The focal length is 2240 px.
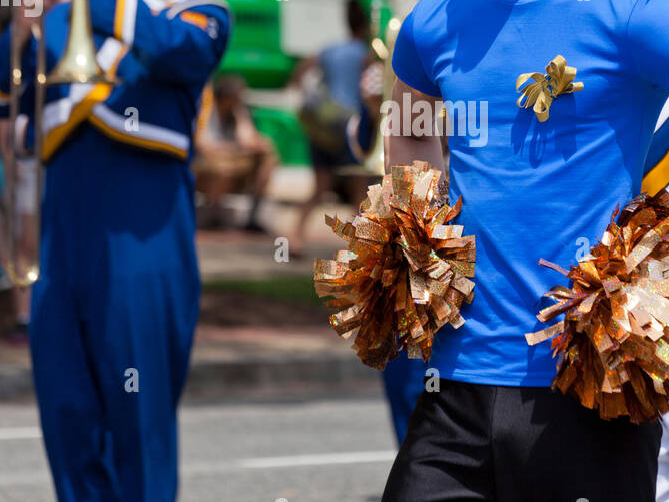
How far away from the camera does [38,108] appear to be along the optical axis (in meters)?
6.58

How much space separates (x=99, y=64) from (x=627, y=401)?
2.94m

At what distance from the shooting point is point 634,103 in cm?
386

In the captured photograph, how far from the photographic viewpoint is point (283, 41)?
24.2m

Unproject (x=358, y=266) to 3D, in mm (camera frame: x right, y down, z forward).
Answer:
(41, 26, 3941)

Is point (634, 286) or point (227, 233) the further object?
point (227, 233)

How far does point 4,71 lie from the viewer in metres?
6.67

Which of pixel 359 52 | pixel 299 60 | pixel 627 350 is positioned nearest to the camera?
pixel 627 350

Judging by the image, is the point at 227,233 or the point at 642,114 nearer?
the point at 642,114

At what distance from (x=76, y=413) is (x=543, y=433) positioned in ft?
9.26

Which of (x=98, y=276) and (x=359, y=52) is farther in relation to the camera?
(x=359, y=52)

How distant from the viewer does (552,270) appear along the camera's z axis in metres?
3.83

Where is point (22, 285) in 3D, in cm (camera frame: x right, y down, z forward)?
(-94, 10, 679)

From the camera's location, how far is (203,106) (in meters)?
7.04

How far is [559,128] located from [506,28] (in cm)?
20

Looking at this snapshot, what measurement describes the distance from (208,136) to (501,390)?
14.9 metres

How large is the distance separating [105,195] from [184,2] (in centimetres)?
60

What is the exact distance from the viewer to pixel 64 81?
6272mm

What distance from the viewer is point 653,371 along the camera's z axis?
12.1 feet

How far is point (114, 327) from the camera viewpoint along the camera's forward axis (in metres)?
6.37

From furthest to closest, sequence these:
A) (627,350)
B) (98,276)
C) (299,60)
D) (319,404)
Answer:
(299,60)
(319,404)
(98,276)
(627,350)

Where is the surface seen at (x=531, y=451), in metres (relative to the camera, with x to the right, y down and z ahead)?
(0.33, 0.34, 3.78)

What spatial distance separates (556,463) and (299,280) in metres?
12.0
